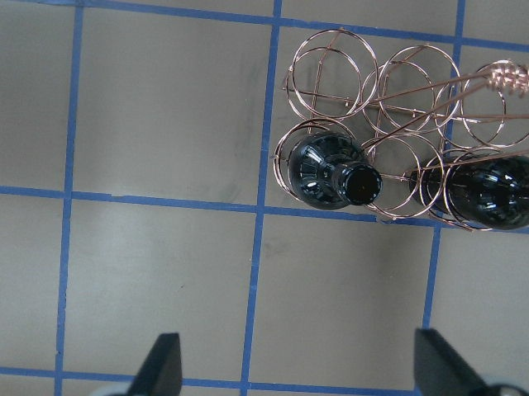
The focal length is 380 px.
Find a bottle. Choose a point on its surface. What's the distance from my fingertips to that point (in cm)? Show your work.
Where the fingertips would meet: at (294, 337), depth ≈ 16.0 cm
Bottle: at (339, 186), depth ≈ 24.5 cm
Ahead = object depth − fingertip depth = 24.5 − 16.0 = 8.5 cm
Right of the fingertips ≈ 3.5 cm
Down from the fingertips ≈ -6.6 cm
Distance = √(ahead² + right² + down²) = √(8.5² + 3.5² + (-6.6)²) = 11.3 cm
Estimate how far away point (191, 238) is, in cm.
49.2
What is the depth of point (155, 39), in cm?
46.7
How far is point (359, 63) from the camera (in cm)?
48.2
